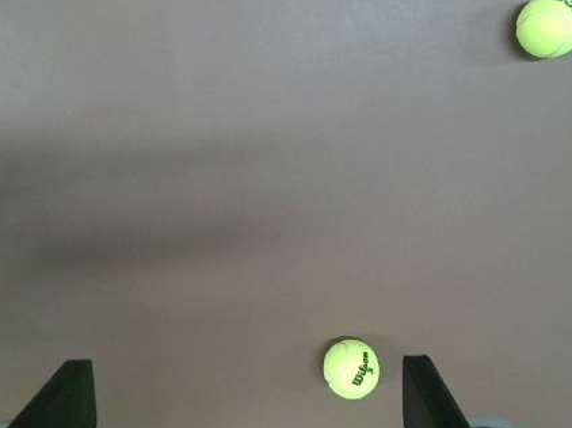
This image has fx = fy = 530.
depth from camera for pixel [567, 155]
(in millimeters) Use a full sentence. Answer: The camera sees pixel [567, 155] at a depth of 618 mm.
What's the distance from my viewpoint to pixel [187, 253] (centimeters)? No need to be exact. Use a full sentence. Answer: The distance from the camera to pixel [187, 253] is 66 cm.
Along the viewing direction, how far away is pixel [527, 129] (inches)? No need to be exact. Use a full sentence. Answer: Pixel [527, 129] lies at roughly 24 in from the camera.
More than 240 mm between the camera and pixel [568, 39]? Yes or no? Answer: Yes.
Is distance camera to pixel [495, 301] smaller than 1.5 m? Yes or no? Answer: Yes.
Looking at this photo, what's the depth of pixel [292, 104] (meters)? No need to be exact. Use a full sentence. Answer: In this image, the depth of pixel [292, 104] is roughly 0.61 m.
